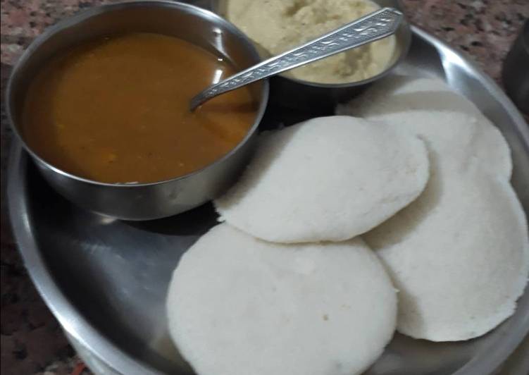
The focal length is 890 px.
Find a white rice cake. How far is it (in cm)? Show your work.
Position in the image: (279, 306)
Edge pixels: (167, 302), (395, 311)
Span in the image = √((395 - 167)² + (311 - 302)²) = 228 px
True span ≈ 7.8 cm
Depth = focal length · true span / span in the image = 890 · 7.8 / 228 = 30.4 cm
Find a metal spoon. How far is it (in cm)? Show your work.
Position in the image: (310, 52)
Edge pixels: (190, 103), (401, 14)
Span in the image = √((401 - 190)² + (103 - 14)²) = 229 px
True span ≈ 8.5 cm
Depth = focal length · true span / span in the image = 890 · 8.5 / 229 = 33.0 cm
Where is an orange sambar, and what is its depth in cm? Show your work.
Position in the image: (134, 108)
Edge pixels: (22, 113), (256, 106)
Span in the image = √((256 - 22)² + (113 - 106)²) = 234 px
True span ≈ 8.7 cm
Depth = focal length · true span / span in the image = 890 · 8.7 / 234 = 33.1 cm
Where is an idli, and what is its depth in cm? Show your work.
Position in the image: (325, 180)
Edge pixels: (217, 209), (426, 154)
Span in the image = √((426 - 217)² + (209 - 154)²) = 216 px
True span ≈ 7.8 cm
Depth = focal length · true span / span in the image = 890 · 7.8 / 216 = 32.1 cm
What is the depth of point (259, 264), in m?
0.309
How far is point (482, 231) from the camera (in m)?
0.321
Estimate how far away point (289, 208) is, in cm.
31.3
